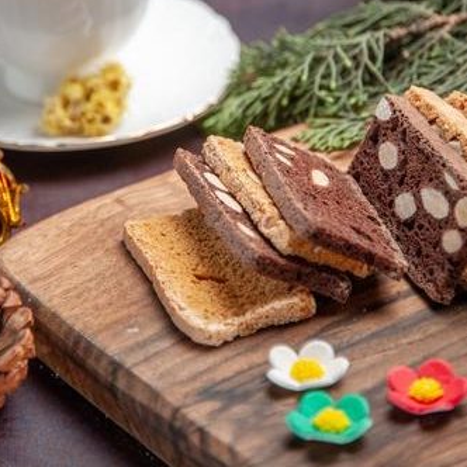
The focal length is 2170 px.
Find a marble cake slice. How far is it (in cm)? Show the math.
Location: (249, 235)
Edges: (175, 168), (343, 301)
Apparent size = sqrt((343 - 175)^2 + (301 - 168)^2) = 214 px
True size: about 6.9 cm
Distance from the camera = focal length * true size / apparent size = 2170 * 6.9 / 214 = 70.0 cm
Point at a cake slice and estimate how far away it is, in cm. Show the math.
Location: (210, 280)
Edges: (125, 231), (301, 320)
Apparent size = sqrt((301 - 125)^2 + (320 - 231)^2) = 197 px
True size: about 6.3 cm
Distance from the camera = focal length * true size / apparent size = 2170 * 6.3 / 197 = 69.4 cm
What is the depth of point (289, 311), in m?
0.683
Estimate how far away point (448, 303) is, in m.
0.691
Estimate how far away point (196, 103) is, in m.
0.835
